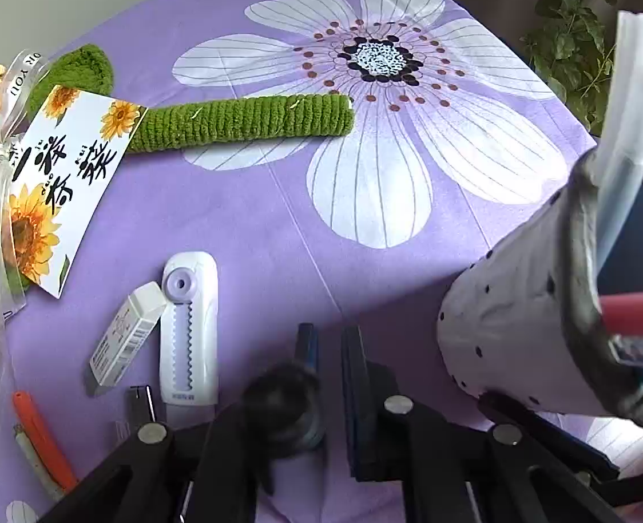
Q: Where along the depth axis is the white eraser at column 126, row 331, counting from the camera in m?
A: 0.133 metres
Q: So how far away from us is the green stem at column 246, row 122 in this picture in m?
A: 0.164 metres
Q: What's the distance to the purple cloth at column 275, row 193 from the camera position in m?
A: 0.172 metres
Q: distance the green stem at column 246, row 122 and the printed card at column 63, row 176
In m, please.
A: 0.108 metres
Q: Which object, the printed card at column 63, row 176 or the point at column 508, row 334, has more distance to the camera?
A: The printed card at column 63, row 176
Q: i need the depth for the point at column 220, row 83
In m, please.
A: 0.198 metres
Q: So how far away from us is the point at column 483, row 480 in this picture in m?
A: 0.062 metres
